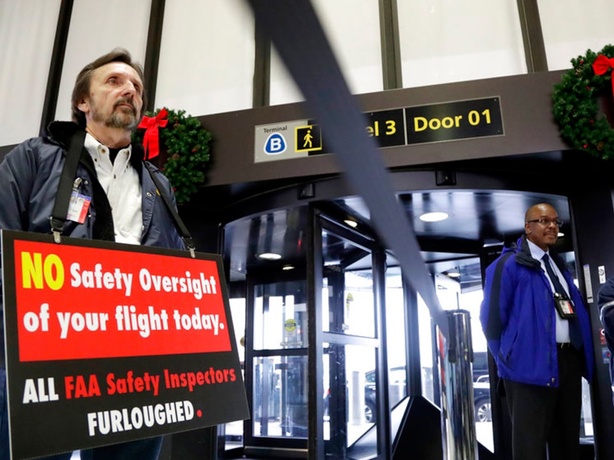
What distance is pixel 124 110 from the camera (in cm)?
111

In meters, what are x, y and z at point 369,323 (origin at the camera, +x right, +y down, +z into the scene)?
(0.48, 0.72, 3.96)

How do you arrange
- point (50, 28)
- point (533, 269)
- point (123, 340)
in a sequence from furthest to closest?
point (50, 28)
point (533, 269)
point (123, 340)

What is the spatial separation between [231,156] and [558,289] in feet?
7.14

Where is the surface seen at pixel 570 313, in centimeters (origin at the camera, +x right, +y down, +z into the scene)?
(117, 37, 224)

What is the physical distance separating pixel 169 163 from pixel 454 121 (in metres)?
1.86

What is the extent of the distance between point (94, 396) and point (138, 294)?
17cm

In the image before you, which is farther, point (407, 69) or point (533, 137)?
point (407, 69)

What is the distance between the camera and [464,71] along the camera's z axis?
354 cm

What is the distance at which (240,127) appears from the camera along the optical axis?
353cm

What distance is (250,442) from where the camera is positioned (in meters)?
5.23

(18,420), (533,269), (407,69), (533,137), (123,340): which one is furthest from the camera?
(407,69)

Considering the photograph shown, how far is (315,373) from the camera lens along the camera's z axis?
3208 millimetres

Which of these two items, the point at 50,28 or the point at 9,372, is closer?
the point at 9,372

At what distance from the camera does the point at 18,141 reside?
461 cm

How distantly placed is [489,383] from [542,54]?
2733 mm

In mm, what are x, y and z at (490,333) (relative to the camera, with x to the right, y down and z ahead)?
(842, 475, 2330)

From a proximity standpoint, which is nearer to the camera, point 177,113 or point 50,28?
point 177,113

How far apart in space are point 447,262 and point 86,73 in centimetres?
430

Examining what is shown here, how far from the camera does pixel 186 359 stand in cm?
84

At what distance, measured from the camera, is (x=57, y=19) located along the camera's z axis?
191 inches

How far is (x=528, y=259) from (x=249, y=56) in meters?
2.77

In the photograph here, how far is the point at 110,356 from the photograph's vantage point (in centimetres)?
76
